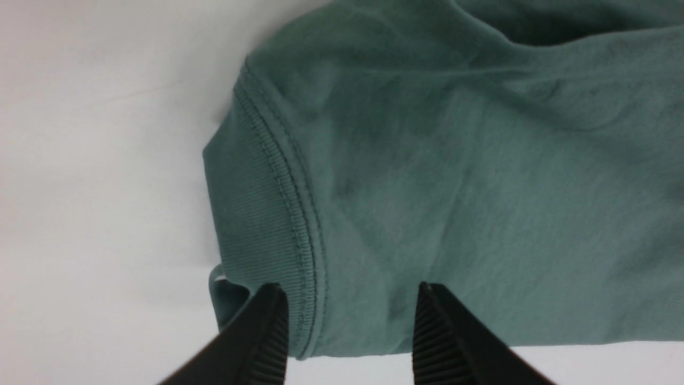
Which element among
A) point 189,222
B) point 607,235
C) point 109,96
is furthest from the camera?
point 607,235

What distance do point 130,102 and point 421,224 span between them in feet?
0.329

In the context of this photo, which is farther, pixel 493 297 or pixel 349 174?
pixel 493 297

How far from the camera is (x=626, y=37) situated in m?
0.151

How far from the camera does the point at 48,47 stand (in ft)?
0.434

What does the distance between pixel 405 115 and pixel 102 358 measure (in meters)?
0.148

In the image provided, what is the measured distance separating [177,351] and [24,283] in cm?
6.0

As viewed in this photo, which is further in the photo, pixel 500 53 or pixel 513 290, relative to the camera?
pixel 513 290

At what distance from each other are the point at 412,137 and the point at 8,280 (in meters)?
0.145

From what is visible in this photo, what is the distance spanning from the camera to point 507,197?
0.174m

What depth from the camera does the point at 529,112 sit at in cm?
16.2

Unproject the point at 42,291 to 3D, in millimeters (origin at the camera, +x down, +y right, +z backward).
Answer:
(32, -106, -170)

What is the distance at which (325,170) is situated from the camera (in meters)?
0.146

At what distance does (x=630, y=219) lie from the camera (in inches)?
7.52

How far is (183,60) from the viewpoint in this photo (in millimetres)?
138

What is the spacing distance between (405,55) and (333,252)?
6.4 cm

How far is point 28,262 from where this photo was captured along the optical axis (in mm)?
163

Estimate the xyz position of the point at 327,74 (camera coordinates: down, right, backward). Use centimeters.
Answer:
(-3.6, -0.5, -14.0)

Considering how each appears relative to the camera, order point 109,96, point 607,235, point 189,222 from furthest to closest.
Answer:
point 607,235 → point 189,222 → point 109,96

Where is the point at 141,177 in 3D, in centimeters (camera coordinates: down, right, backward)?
(-0.7, -6.5, -15.4)

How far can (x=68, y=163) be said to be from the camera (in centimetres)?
14.9

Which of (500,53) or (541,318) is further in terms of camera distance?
(541,318)

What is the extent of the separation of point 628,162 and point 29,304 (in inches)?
8.77
